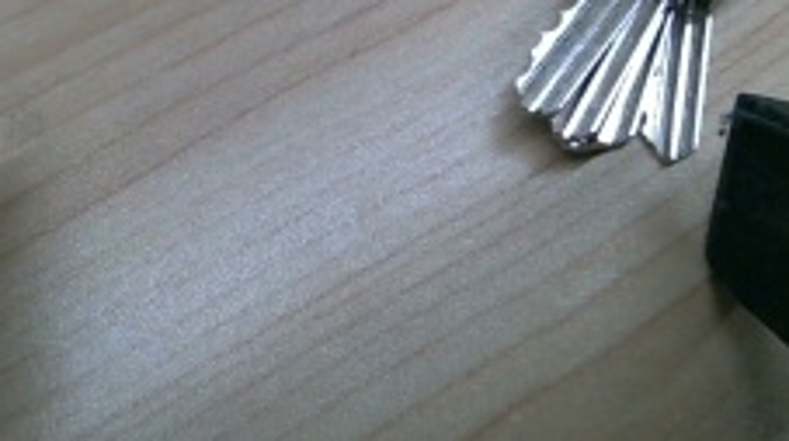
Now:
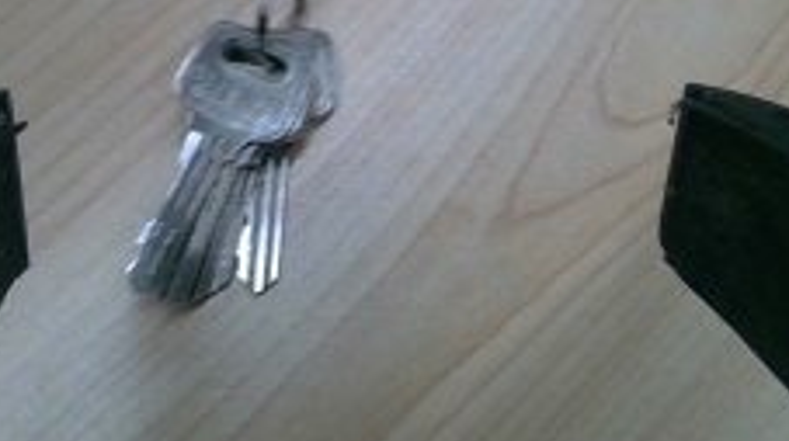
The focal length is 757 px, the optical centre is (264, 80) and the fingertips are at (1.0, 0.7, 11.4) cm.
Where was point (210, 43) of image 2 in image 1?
out of view
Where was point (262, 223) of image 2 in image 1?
[680, 82]
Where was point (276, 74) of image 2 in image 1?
out of view
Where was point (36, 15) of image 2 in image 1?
out of view
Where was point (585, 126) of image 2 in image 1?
out of view
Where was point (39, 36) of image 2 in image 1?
out of view
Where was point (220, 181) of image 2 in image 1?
[644, 5]
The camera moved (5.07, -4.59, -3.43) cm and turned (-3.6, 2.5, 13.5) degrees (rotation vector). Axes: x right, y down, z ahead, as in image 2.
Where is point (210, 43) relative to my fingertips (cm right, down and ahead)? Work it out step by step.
Match in image 1: out of view, so can't triangulate
Depth by eye ≈ 14.5 cm
Right of the camera = (x - centre x) · depth / focal length = (210 - 264) · 14.5 / 757 = -1.0 cm
Down from the camera = (y - centre y) · depth / focal length = (43 - 80) · 14.5 / 757 = -0.7 cm
Offset = (right, down, depth) - fingertips = (-1.0, -0.7, 14.5) - (1.0, 0.7, 11.4) = (-2.0, -1.4, 3.1) cm
Between the fingers? no
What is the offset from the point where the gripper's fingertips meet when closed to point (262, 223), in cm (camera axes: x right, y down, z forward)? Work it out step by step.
Match in image 1: (680, 82)
Lens distortion: small
Without the rotation = (680, 82) rotated by (3.6, -2.5, -13.5) degrees = (624, -57)
Disparity in x = 624 - 262 = 362 px
Pixels from centre = 624 - 264 = 360 px
Depth = (focal length · move right - pixels from centre · move ahead) / disparity = (757 · 5.07 - 360 · (-3.43)) / 362 = (3837.99 - (-1234.8)) / 362 = 5072.79 / 362 = 14.0 cm
Right of the camera = (x - centre x) · depth / focal length = (262 - 264) · 14.0 / 757 = 0.0 cm
Down from the camera = (y - centre y) · depth / focal length = (223 - 80) · 14.0 / 757 = 2.6 cm
Offset = (right, down, depth) - fingertips = (0.0, 2.6, 14.0) - (1.0, 0.7, 11.4) = (-1.0, 1.9, 2.6) cm
Between the fingers? no
